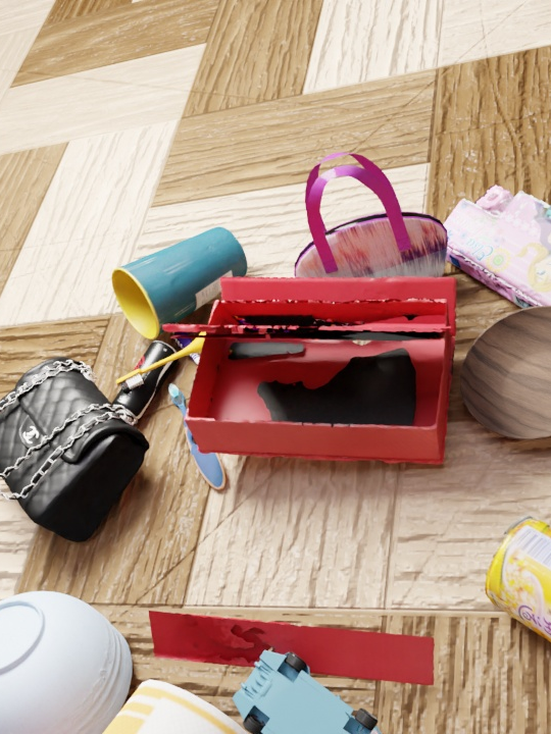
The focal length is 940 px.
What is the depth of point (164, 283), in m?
0.894
